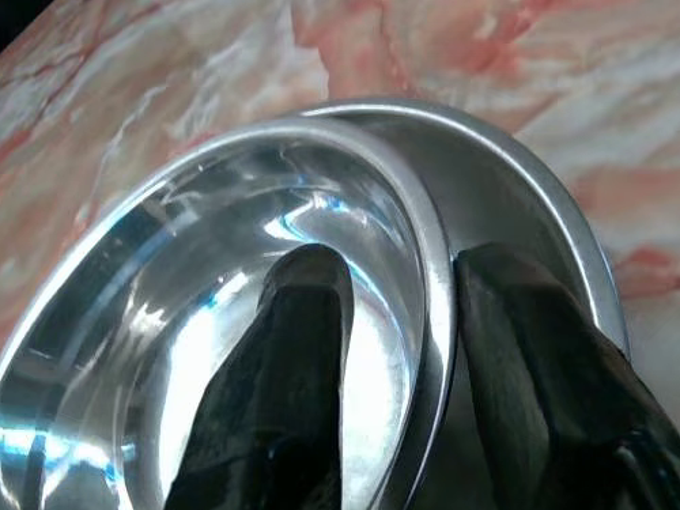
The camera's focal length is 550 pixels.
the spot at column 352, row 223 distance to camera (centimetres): 15
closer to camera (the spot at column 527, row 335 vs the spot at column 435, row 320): spot at column 527, row 335
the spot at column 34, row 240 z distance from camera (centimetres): 34
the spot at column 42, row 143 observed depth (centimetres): 43
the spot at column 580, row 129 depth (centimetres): 17
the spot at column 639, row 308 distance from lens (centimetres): 13
